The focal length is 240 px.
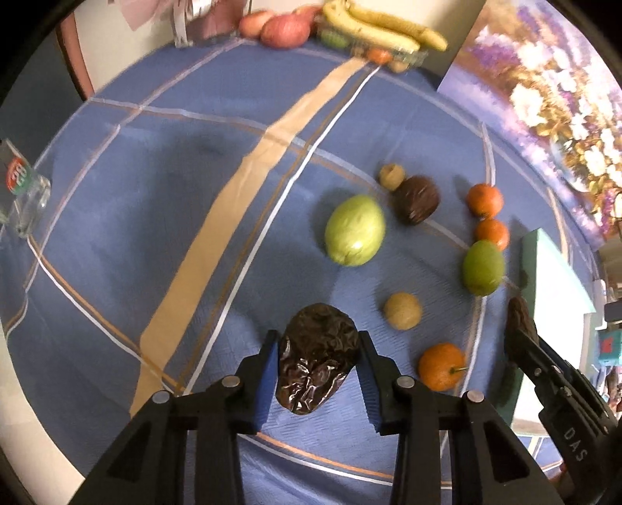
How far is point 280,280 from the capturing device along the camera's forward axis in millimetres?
165

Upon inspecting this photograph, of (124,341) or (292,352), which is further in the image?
(124,341)

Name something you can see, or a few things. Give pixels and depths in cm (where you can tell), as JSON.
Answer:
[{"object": "wrinkled dark brown fruit", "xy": [317, 357], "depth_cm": 10.0}, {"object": "clear container", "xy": [23, 194]}]

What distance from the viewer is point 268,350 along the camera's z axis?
0.309 feet

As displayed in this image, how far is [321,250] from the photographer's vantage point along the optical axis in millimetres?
175

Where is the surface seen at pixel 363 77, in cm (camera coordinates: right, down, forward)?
(6.8, -27.4, 24.5)

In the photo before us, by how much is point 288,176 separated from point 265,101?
11.2cm

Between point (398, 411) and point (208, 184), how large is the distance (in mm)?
198

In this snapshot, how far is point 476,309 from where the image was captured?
185 millimetres

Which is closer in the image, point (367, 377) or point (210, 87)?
point (367, 377)

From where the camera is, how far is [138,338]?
137mm

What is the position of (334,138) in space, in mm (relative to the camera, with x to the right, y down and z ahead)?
(20, -130, 203)

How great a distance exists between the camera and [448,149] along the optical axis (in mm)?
228

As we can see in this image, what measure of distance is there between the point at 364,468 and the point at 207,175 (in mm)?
272

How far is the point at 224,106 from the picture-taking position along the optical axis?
0.198m

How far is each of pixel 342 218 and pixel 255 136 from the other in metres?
0.123

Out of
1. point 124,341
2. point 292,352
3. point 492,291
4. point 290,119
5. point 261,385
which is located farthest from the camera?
point 290,119

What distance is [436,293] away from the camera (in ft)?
0.595
